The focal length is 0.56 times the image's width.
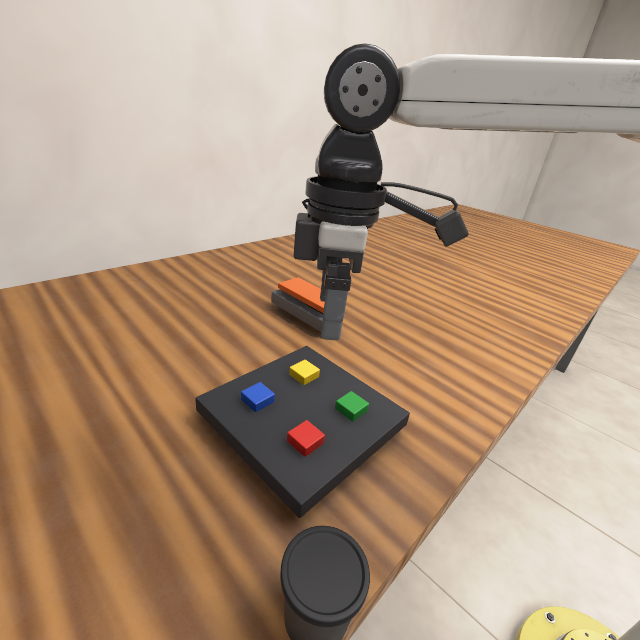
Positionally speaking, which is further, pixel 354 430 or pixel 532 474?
pixel 532 474

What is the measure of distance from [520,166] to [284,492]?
4.524 meters

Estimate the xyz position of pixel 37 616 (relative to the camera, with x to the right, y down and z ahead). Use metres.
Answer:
(-0.269, 0.282, 0.355)

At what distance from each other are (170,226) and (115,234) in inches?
8.14

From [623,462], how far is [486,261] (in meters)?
1.100

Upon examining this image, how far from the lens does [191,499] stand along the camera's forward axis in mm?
473

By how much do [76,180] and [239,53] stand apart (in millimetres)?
755

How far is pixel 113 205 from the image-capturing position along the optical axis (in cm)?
129.7

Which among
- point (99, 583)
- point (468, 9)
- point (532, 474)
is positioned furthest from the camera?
point (468, 9)

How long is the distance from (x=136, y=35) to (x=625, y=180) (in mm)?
4831

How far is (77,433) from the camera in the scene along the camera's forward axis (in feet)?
1.779

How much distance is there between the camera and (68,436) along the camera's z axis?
0.536 m

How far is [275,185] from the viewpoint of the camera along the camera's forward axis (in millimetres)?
1761

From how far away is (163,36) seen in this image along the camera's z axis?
1198 mm

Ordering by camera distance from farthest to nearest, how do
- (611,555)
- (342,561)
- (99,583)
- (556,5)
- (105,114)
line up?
1. (556,5)
2. (611,555)
3. (105,114)
4. (99,583)
5. (342,561)

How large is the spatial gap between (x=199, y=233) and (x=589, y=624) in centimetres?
182.4

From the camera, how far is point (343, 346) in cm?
81.7

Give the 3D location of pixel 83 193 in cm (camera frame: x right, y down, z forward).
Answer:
(-77.4, -41.4, 121.9)

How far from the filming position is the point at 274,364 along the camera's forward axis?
665mm

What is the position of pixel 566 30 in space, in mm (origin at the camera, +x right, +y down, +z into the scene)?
(2235, -2625, 3378)

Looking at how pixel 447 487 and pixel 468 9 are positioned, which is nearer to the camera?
pixel 447 487

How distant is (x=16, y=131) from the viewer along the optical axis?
1.042 meters

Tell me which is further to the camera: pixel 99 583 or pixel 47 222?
pixel 47 222
